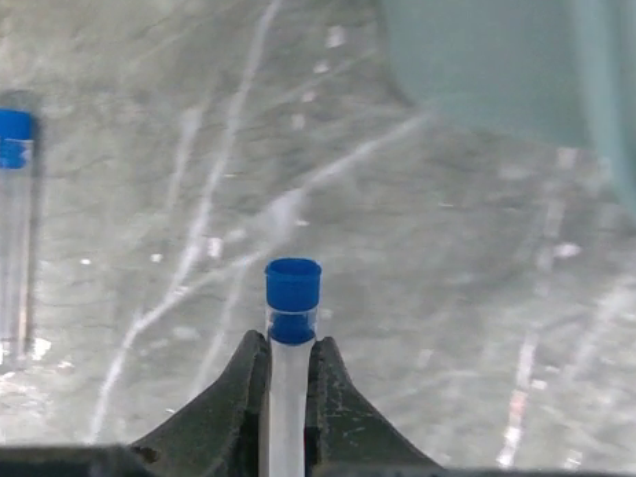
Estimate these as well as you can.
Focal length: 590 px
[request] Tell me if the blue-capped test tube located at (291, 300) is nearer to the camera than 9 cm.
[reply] nope
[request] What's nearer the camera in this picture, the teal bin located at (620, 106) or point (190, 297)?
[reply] teal bin located at (620, 106)
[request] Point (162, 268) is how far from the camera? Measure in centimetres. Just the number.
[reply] 20.4
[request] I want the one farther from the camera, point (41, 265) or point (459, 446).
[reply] point (459, 446)
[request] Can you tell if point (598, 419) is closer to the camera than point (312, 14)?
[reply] nope
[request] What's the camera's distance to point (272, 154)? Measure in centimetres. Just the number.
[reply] 20.7
